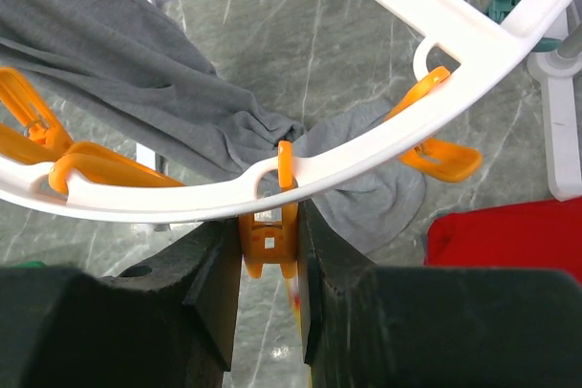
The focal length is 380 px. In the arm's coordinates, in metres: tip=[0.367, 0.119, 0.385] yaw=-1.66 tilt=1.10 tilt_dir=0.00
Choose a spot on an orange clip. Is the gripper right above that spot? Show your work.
Orange clip: at (269, 242)
Where the gripper would land: (270, 203)
Offset right in the image ~ 0.004 m
Offset up in the image ~ -0.015 m
Image right, in the arm's axes = (cos(yaw), sin(yaw)) = (cos(-1.66), sin(-1.66)) = (-0.089, -0.996)
Image up, in the arm's axes = (-sin(yaw), cos(yaw)) = (0.996, -0.089)
Move = offset right * image right + offset up * image up = 0.004 * (-0.089, -0.996) + (-0.015) * (0.996, -0.089) = (-0.015, -0.003) m
Goal = tip + move = (0.367, 0.119) + (-0.015, -0.003) = (0.352, 0.116) m
Distance to move = sqrt((-0.015)**2 + (-0.003)**2) = 0.015 m
Lined up (within 0.02 m)? 0.015 < 0.02, so yes
